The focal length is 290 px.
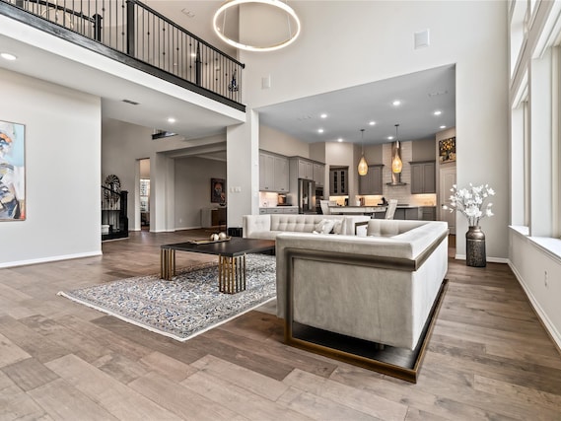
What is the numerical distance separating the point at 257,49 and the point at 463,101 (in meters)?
3.50

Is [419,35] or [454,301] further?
[419,35]

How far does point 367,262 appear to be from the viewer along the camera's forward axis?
159cm

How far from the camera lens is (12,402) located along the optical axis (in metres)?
1.38

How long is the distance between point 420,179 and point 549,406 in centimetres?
951

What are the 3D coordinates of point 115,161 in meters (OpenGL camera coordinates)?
(-6.40, 1.92, -11.38)

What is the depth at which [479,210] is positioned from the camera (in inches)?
176

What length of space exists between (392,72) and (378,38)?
0.73 meters

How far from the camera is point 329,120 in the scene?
7863mm

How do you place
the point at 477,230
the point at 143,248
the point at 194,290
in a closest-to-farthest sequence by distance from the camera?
1. the point at 194,290
2. the point at 477,230
3. the point at 143,248

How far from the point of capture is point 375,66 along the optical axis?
5396 millimetres

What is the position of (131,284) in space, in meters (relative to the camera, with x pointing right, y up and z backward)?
(-1.73, -0.86, -3.39)

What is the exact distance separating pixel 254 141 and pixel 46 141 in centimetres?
397

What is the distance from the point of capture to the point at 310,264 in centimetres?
180

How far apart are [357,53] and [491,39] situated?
2146 mm

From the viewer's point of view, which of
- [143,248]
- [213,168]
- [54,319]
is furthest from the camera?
[213,168]

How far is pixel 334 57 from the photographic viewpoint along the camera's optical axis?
19.1ft

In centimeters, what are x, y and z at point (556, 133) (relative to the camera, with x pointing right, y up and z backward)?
(261, 73, -271)

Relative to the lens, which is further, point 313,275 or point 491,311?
point 491,311

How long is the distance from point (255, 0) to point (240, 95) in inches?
142

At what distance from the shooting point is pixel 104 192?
33.1 ft

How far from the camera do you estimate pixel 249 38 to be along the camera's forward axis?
23.4ft

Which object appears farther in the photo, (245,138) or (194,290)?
(245,138)
